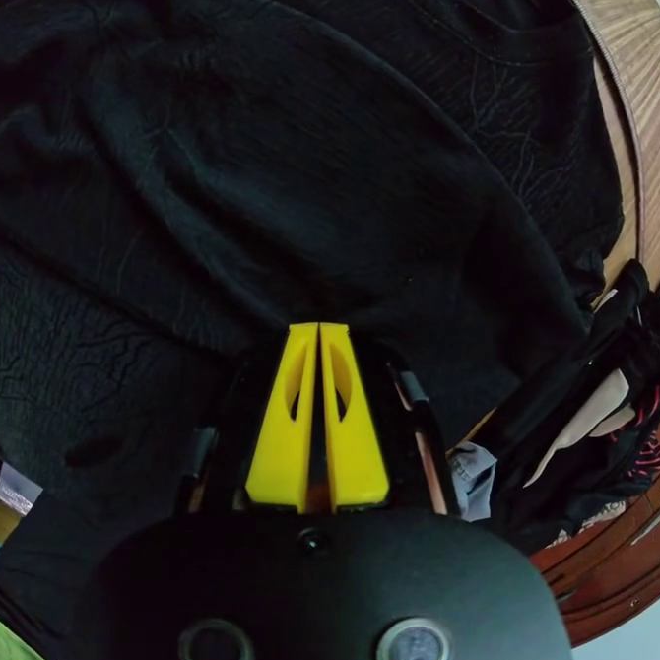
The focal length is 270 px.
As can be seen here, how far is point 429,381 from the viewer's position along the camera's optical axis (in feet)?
0.53

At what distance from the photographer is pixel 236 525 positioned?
4.5 centimetres

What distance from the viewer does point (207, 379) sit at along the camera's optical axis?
0.484ft

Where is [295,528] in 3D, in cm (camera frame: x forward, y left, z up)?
(4.5, 0.7, -3.9)

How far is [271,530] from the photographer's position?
0.04 m

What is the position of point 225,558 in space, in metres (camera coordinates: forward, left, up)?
(0.039, 0.020, -0.043)

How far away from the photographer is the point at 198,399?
0.15 m

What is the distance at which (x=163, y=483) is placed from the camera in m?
0.18

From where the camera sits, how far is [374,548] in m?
0.04

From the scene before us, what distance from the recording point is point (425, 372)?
160mm

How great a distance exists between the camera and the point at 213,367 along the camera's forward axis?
0.472 ft
